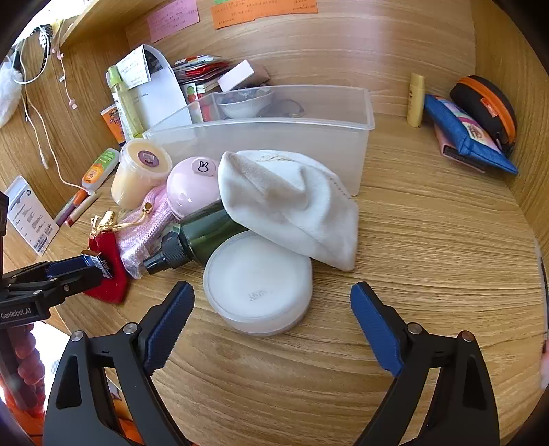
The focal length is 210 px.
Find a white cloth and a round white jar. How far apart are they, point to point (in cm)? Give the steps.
White cloth: at (288, 202), depth: about 11.3 cm
Round white jar: at (257, 285), depth: about 11.3 cm
Difference in the image plane: about 4.8 cm
Depth difference = 11.3 - 11.3 = 0.0 cm
Distance = sqrt(difference in the image plane^2 + depth difference^2) = sqrt(4.8^2 + 0.0^2) = 4.8 cm
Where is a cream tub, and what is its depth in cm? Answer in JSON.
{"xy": [137, 172], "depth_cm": 18.4}
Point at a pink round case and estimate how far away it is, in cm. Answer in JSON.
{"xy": [192, 185], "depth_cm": 16.4}
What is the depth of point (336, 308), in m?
0.12
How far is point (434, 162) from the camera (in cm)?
21.2
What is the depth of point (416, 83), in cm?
22.5
